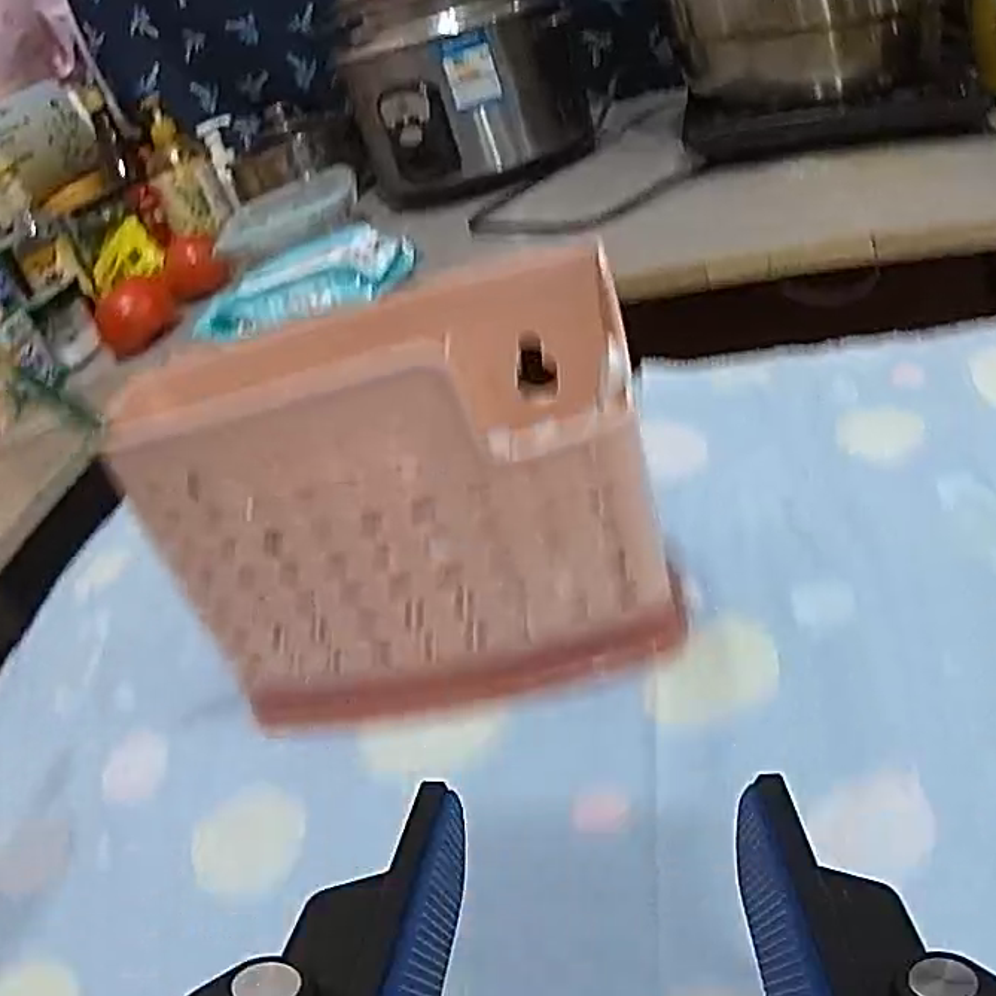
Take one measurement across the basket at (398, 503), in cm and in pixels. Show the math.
True size ≈ 15.5 cm
Edge pixels: (342, 312), (453, 706)
Size in the image = sqrt((453 - 342)^2 + (706 - 312)^2) = 409 px
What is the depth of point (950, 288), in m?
0.67
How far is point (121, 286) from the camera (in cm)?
81.0
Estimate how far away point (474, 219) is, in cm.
80.5
